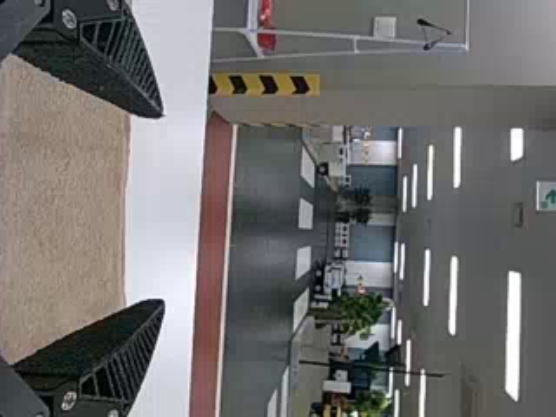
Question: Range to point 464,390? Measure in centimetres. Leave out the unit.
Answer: 513.4

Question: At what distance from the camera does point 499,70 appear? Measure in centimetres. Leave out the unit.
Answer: 194.8

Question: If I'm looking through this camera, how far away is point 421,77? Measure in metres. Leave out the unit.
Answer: 2.044

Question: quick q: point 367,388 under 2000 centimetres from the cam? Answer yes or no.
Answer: Yes.

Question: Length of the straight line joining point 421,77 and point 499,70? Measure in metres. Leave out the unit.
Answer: 0.418

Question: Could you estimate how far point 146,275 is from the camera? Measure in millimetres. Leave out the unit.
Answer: 490

